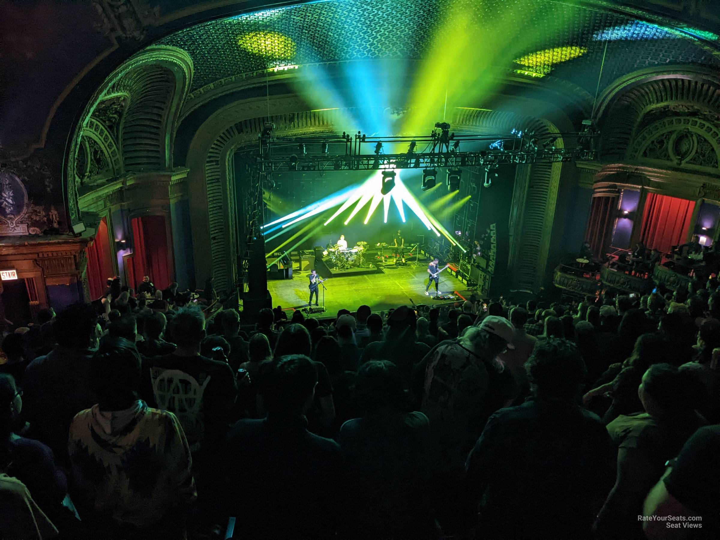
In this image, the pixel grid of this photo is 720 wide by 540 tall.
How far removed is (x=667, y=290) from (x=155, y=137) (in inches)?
487

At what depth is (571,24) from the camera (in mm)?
9945

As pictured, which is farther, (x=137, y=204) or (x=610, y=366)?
(x=137, y=204)

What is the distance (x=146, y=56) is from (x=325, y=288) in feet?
28.1

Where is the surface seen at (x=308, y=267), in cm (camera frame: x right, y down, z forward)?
(-192, -11, 1767)

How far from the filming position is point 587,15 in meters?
9.56

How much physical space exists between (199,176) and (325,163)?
6.46 meters

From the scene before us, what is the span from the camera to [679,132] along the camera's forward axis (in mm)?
13164

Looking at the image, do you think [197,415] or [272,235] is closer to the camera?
[197,415]

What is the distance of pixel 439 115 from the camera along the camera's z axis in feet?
45.4

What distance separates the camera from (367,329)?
19.2 feet

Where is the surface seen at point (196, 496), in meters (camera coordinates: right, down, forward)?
(-0.85, 1.18, 2.46)

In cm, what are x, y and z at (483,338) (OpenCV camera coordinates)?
(80, 45, 309)

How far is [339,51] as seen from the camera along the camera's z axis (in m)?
11.0

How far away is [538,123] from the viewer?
14070 mm

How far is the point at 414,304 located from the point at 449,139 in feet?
16.1

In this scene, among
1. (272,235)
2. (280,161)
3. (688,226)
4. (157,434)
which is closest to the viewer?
(157,434)

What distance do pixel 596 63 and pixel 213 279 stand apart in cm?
1149

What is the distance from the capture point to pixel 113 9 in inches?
281

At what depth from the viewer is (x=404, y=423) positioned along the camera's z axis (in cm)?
232

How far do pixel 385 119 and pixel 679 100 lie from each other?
7600 millimetres

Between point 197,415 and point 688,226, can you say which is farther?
point 688,226

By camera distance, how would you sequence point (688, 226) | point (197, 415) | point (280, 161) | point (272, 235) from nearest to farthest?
point (197, 415) → point (280, 161) → point (688, 226) → point (272, 235)
